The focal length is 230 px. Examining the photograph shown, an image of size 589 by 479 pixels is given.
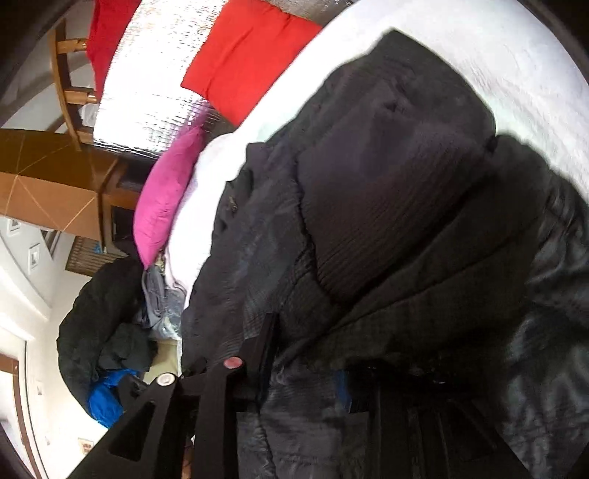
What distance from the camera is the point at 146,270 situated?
2.288ft

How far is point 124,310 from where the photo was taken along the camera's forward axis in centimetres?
61.1

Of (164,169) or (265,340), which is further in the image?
(164,169)

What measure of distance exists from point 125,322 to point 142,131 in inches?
29.73

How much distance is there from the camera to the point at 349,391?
68mm

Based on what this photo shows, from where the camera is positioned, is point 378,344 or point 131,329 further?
point 131,329

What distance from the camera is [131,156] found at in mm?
732

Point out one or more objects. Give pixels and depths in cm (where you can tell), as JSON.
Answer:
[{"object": "pink cushion", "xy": [166, 195], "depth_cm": 45.9}, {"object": "jacket", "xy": [387, 206]}]

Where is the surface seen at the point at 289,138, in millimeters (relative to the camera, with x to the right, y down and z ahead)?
(-10, -121, 205)

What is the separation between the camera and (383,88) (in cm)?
9.5

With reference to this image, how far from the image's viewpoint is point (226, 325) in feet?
0.622

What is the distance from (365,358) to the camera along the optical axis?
0.076m

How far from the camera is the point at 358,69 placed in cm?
11.1

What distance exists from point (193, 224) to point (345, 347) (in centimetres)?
55.5

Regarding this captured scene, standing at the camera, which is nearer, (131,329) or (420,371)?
(420,371)

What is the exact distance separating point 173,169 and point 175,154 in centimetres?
9.8

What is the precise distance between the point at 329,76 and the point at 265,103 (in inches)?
10.82

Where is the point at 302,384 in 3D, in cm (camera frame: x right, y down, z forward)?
(0.3, 8.3, 13.6)
